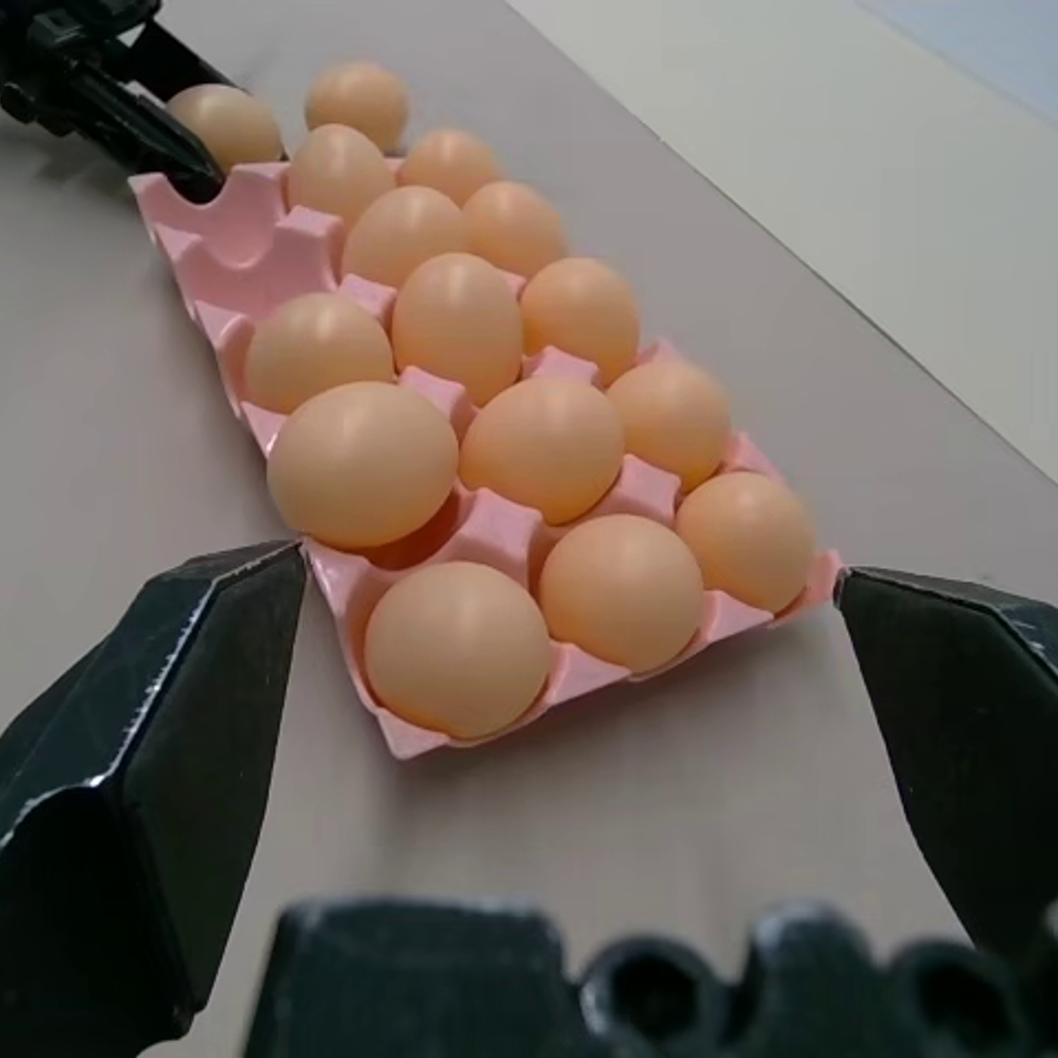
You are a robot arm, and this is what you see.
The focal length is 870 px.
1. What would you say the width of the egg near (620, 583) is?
3.9 centimeters
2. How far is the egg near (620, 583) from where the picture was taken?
20.2 centimeters
